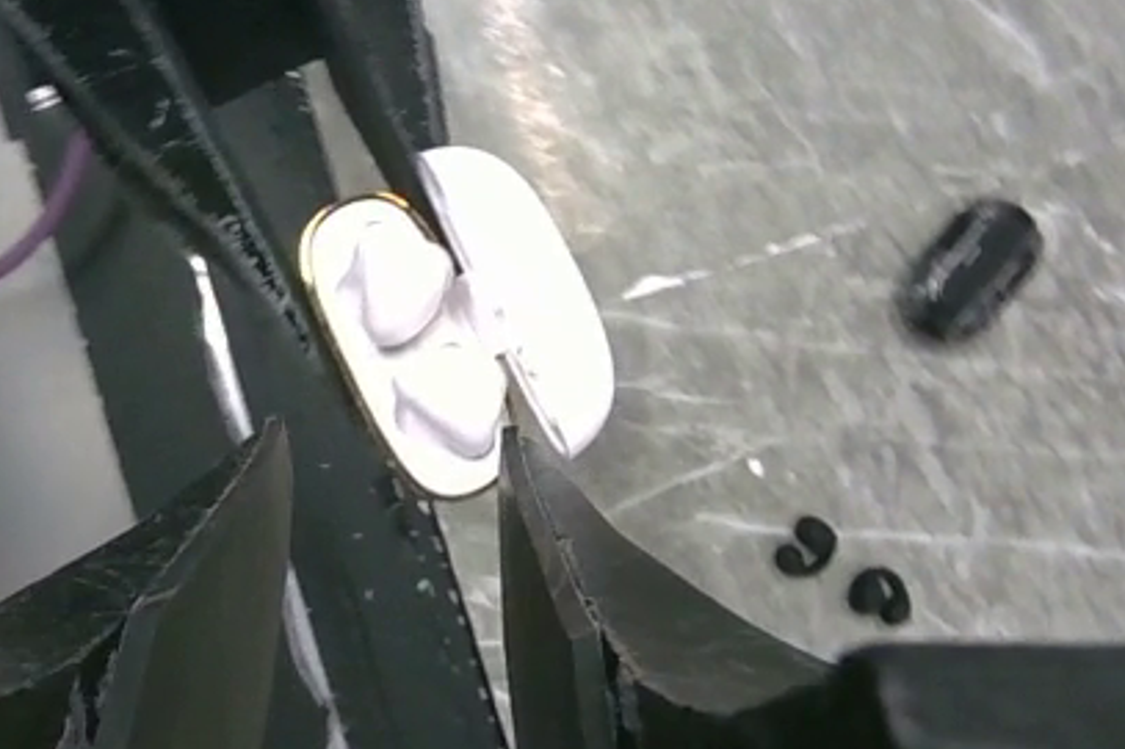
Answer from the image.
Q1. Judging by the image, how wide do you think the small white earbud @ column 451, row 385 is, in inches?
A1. 0.7 inches.

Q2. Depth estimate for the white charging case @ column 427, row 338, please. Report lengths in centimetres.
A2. 17.1 centimetres.

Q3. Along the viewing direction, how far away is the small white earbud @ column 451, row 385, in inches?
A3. 6.6 inches.

